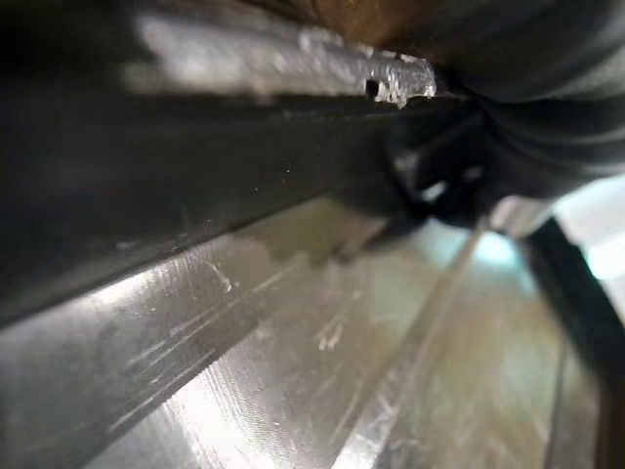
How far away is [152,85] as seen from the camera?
0.134ft

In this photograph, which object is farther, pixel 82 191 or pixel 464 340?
pixel 464 340

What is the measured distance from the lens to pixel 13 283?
0.239 feet

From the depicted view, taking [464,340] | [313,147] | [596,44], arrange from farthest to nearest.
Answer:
[464,340] > [313,147] > [596,44]

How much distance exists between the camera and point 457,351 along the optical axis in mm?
118

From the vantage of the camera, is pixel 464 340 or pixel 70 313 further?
pixel 464 340

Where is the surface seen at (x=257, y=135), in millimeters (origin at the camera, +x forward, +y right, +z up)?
(72, -16, 27)

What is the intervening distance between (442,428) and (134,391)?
0.090 metres

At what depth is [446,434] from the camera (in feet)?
0.290

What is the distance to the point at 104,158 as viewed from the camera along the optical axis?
2.46 inches

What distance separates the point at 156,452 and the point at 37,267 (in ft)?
0.183

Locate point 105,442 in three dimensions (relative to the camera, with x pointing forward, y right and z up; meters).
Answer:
(0.075, -0.055, -0.051)

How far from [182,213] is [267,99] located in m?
0.052

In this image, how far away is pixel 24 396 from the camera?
7.0 centimetres

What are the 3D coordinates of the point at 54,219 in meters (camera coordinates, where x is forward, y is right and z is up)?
(0.077, -0.070, 0.006)

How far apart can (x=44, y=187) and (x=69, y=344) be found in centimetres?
4.1

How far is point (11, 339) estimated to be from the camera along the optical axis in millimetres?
71

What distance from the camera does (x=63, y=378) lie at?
75 mm

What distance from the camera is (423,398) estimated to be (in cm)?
9.8

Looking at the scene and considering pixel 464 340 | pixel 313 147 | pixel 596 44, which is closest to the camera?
pixel 596 44

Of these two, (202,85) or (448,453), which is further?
(448,453)

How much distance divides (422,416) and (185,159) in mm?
111
